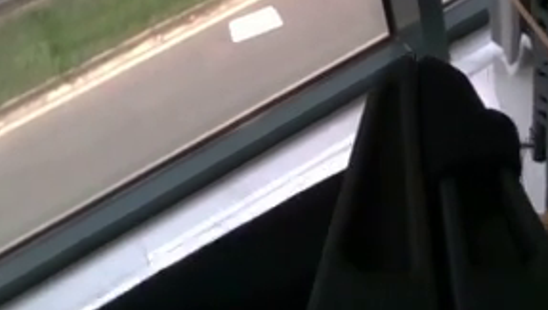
Could you estimate how far the point at (54,167) is from the camera, in m? Answer: 1.42 m
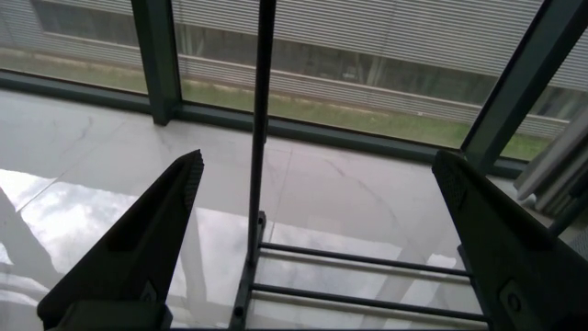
Could you estimate how far the point at (373,170) is from the camera, in m? Answer: 1.29 m
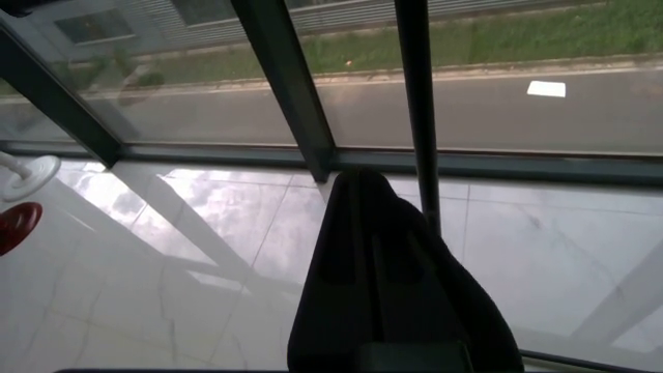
Could you estimate how far the point at (512,138) is from the camera, in m? Answer: 1.21 m
